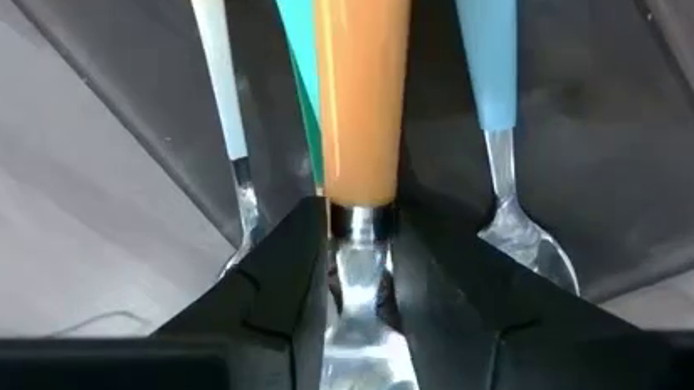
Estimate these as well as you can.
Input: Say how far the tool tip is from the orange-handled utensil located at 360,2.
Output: About 5.1 cm.
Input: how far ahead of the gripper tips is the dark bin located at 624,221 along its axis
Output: About 2.7 cm.
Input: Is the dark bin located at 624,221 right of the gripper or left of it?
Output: Right.
